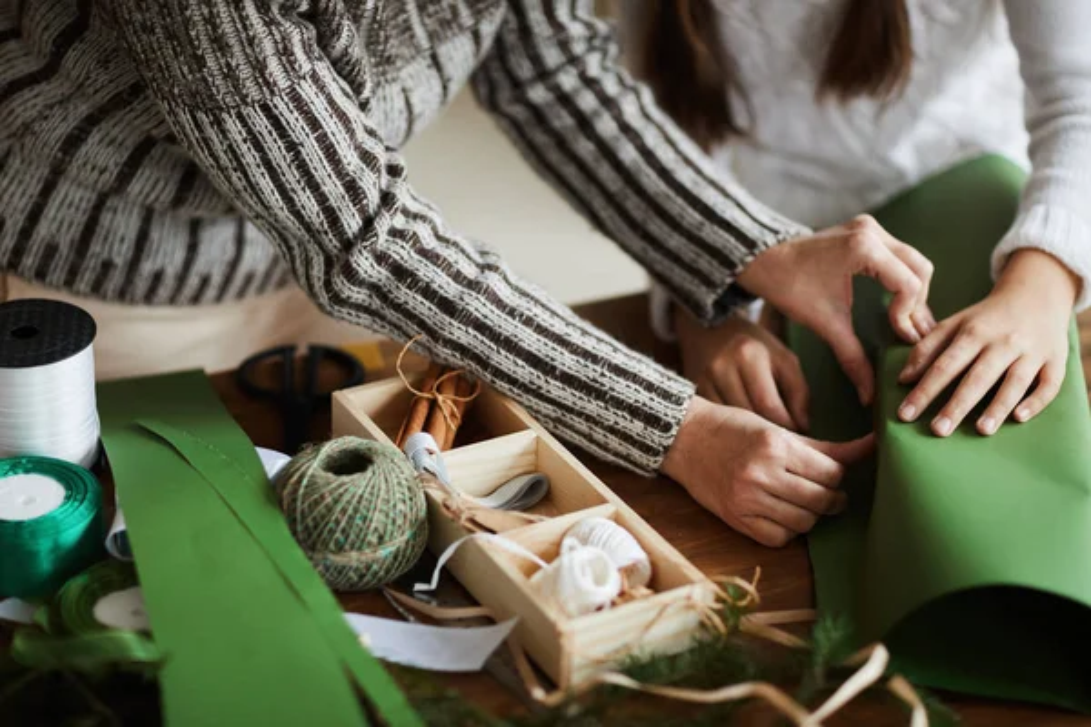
**To grasp the scissors, what opening width is needed?
1) 0.18 metres 2) 0.04 metres 3) 0.09 metres**
3)

**In the real world, how wide is the rolled green paper?
1) 0.18 metres 2) 0.37 metres**
1)

**I'm about to grab the wooden divided box seen at (566, 504). How wide is it?
1) 0.19 metres 2) 0.11 metres**
2)

